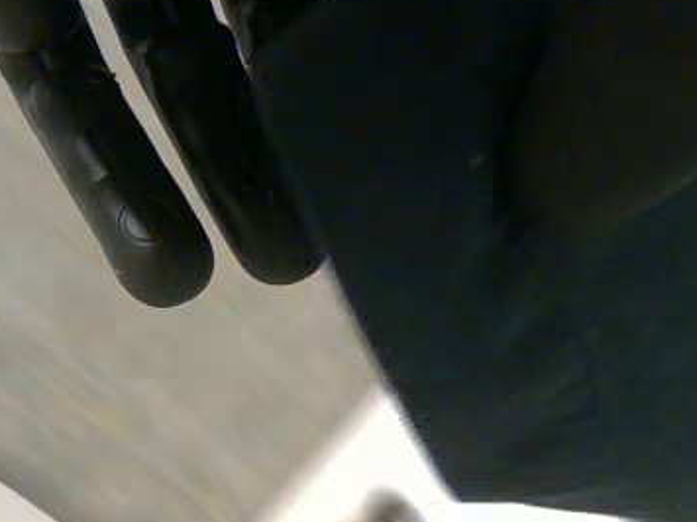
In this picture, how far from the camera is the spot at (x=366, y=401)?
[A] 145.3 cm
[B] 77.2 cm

[B] 77.2 cm

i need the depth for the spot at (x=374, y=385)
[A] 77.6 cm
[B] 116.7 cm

[A] 77.6 cm

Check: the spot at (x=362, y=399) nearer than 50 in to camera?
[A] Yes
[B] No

[A] Yes

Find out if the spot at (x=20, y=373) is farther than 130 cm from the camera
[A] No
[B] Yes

[A] No

